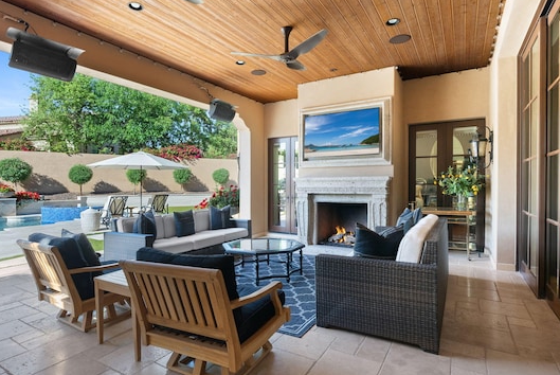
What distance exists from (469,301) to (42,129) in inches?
672

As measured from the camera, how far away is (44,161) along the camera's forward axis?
1228 cm

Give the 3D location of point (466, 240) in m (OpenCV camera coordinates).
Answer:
(3.01, 0.86, 5.38)

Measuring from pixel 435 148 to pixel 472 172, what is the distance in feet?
2.52

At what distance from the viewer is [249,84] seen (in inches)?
232

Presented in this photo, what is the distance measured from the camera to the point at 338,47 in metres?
4.39

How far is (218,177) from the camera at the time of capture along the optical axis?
16.2 meters

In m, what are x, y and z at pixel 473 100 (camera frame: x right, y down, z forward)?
(3.20, -1.45, 5.44)

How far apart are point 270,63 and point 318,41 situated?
153 centimetres

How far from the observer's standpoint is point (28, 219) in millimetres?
9633

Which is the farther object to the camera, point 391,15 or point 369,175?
point 369,175

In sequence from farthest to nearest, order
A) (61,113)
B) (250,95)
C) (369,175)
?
1. (61,113)
2. (250,95)
3. (369,175)

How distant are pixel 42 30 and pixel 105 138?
13079mm

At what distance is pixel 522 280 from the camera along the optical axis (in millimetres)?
3983

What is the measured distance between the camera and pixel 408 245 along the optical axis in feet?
8.28

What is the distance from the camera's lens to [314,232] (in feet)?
19.6

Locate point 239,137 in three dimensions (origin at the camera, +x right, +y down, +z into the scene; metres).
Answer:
(-0.91, -1.13, 7.07)

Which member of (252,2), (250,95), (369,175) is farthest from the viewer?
(250,95)

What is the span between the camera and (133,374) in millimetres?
1981

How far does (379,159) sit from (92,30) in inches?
177

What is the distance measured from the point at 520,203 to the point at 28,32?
6077 millimetres

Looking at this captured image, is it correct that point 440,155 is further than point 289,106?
No

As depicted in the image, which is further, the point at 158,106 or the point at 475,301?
the point at 158,106
